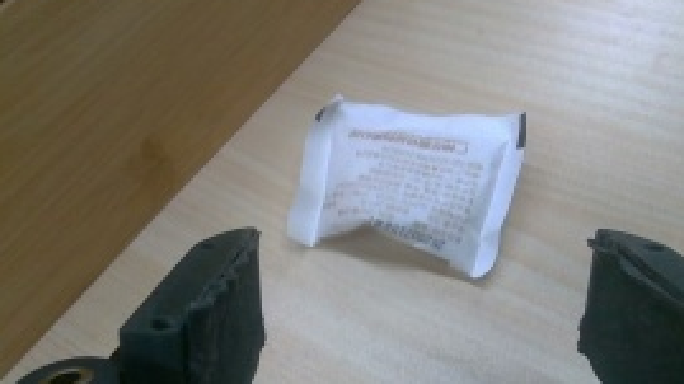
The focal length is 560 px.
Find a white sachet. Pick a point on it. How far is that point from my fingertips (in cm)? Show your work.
Where the fingertips would meet: at (416, 258), depth ≈ 11.2 cm
White sachet: at (413, 189), depth ≈ 15.1 cm
Forward = object depth - fingertip depth = 15.1 - 11.2 = 3.9 cm
Right of the fingertips ≈ 0.2 cm
Down from the fingertips ≈ -1.7 cm
Straight-line distance = √(forward² + right² + down²) = √(3.9² + 0.2² + (-1.7)²) = 4.3 cm
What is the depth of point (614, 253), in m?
0.088
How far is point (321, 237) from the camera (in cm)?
16.1
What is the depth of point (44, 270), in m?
0.148
